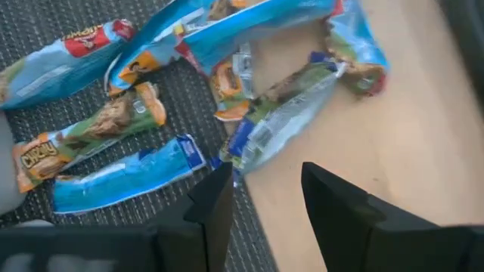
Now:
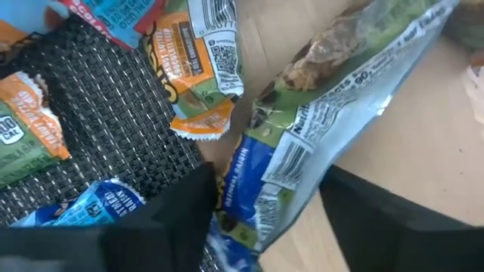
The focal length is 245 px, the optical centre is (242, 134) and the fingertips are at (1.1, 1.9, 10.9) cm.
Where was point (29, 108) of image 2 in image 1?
[149, 98]
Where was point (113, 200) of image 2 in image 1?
[184, 145]
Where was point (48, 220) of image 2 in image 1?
[148, 154]
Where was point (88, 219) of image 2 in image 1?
[171, 152]
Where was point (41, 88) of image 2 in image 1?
[155, 90]
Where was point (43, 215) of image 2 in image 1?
[144, 152]
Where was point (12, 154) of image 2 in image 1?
[139, 118]
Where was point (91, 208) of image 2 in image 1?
[174, 147]
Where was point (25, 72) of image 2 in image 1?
[150, 82]
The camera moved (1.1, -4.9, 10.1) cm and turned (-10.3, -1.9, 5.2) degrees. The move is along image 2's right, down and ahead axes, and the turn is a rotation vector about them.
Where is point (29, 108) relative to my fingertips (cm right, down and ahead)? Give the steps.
Same point in image 1: (149, 98)
Lens distortion: small
Corrected for the turn = (149, 98) rotated by (10.3, 1.9, -5.2) degrees = (150, 61)
Parallax in x = 150 - 29 = 121 px
Pixels from centre = 150 - 242 = -92 px
Depth = (focal length * move right - pixels from centre * move ahead) / parallax = (245 * 1.1 - (-92) * 10.1) / 121 = (269.5 - (-929.2)) / 121 = 1198.7 / 121 = 9.9 cm
Right of the camera ≈ -8.8 cm
Down from the camera ≈ -1.1 cm
From the fingertips = (right, down, depth) - fingertips = (-8.8, -1.1, 9.9) - (1.1, 1.9, 10.9) = (-9.9, -3.0, -1.0) cm
Between the fingers? no
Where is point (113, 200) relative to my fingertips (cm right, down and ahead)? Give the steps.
Same point in image 1: (184, 145)
Lens distortion: small
Corrected for the turn = (184, 145) rotated by (10.3, 1.9, -5.2) degrees = (191, 106)
Parallax in y = 106 - 200 = -94 px
Pixels from centre = 106 - 134 = -28 px
Depth = (focal length * move down - pixels from centre * move ahead) / parallax = (245 * (-4.9) - (-28) * 10.1) / (-94) = (-1200.5 - (-282.8)) / (-94) = -917.7 / (-94) = 9.8 cm
Right of the camera = (x - centre x) * depth / focal length = (113 - 242) * 9.8 / 245 = -5.2 cm
Down from the camera = (y - centre y) * depth / focal length = (200 - 134) * 9.8 / 245 = 2.6 cm
From the fingertips = (right, down, depth) - fingertips = (-5.2, 2.6, 9.8) - (1.1, 1.9, 10.9) = (-6.3, 0.7, -1.1) cm
Between the fingers? no
